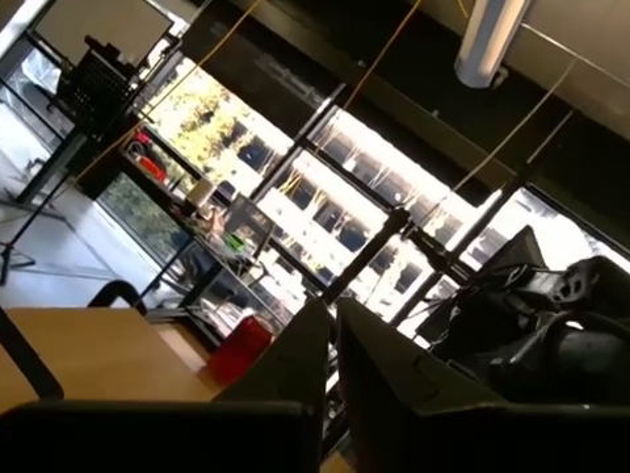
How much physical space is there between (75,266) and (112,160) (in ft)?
2.655

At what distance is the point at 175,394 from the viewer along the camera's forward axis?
483mm

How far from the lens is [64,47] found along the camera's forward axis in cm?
371.2

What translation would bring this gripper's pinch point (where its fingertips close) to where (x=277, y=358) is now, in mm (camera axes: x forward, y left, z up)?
(-39, 9, 0)

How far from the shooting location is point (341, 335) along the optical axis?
0.092 meters

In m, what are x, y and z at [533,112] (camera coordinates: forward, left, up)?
(3.157, -1.568, 0.894)

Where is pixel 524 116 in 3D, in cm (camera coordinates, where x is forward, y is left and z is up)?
(315.9, -150.5, 86.7)

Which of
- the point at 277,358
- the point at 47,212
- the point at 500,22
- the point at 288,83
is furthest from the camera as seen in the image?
the point at 288,83

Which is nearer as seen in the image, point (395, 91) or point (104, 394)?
point (104, 394)

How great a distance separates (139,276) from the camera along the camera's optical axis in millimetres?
3312

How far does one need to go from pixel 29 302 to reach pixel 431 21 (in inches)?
130.61

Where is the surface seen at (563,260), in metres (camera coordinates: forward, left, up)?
(3.257, -1.842, -0.182)

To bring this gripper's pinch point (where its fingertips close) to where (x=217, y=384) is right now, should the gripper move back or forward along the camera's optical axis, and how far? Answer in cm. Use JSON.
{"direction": "forward", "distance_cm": 57.7}

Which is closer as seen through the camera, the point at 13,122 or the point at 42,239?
the point at 42,239

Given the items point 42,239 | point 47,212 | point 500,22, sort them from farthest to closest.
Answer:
point 47,212 > point 42,239 > point 500,22

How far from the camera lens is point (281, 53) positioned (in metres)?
3.577

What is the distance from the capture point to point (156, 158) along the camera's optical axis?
288.9 cm

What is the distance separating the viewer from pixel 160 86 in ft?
12.147

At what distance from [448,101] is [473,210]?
0.844 m

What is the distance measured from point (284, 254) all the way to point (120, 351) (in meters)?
2.970

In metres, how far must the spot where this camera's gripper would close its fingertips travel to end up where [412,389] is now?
0.049

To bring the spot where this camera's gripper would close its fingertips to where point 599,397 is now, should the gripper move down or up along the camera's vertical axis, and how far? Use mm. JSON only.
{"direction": "down", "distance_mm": 83}

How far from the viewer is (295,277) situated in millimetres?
3397

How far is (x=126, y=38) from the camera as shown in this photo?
363.1cm

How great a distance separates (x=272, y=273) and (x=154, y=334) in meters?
2.853

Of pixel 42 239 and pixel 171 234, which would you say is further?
pixel 171 234

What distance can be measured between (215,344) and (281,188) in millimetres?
2810
